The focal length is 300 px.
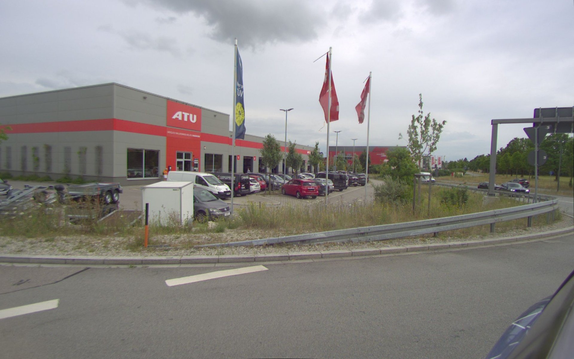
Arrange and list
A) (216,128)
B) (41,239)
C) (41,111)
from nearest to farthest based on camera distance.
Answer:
(41,239), (41,111), (216,128)

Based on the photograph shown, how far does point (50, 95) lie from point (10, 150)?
9.72 metres

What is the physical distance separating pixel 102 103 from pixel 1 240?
25.0m

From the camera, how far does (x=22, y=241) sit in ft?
19.1

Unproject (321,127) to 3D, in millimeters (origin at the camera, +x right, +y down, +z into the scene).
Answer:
(2109, -2584, 16302)

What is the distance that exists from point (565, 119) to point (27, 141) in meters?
52.2

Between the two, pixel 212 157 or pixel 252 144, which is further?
pixel 252 144

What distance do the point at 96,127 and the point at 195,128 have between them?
11008mm

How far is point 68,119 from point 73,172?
502cm

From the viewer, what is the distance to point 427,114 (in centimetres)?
1175

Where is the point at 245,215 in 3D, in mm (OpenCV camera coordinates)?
(-1112, 1129, 8745)

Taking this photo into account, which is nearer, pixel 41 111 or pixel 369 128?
pixel 369 128

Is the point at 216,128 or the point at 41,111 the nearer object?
the point at 41,111

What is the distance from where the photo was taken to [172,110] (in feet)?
107

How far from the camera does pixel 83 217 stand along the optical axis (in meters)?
8.01

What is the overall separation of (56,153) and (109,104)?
9347 millimetres

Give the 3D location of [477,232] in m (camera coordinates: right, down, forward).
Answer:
(4.61, 1.29, 7.04)

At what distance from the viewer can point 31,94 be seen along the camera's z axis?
1260 inches

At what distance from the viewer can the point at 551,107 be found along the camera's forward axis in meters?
25.4

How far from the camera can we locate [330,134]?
13.3 meters

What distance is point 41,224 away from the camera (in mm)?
7478

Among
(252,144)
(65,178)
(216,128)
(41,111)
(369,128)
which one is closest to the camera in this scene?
(369,128)

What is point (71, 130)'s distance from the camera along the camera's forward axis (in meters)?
29.2
